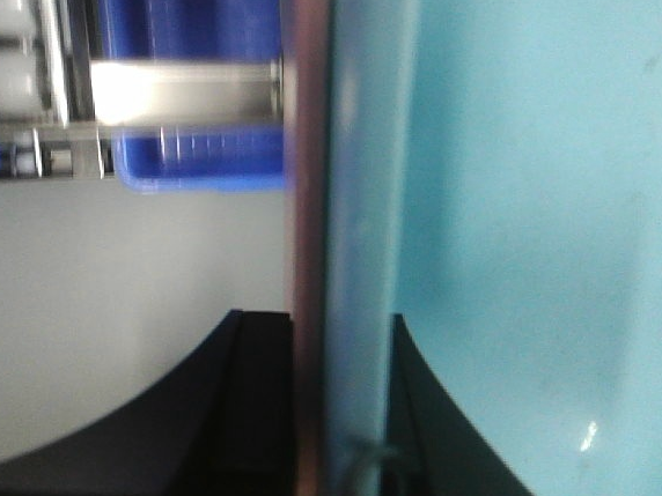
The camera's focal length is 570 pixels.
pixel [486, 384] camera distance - 17.6 cm
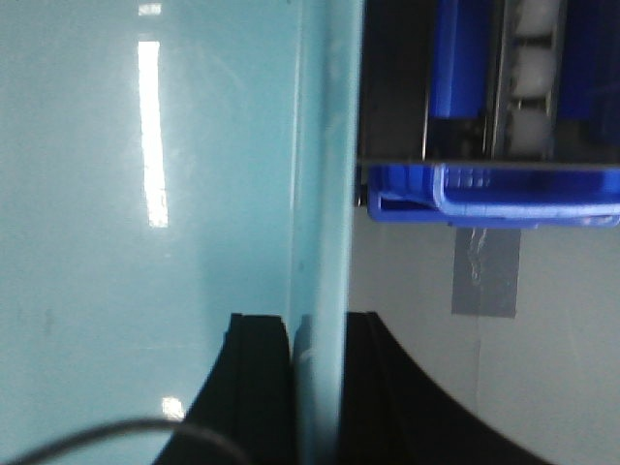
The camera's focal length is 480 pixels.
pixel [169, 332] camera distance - 22.2 cm
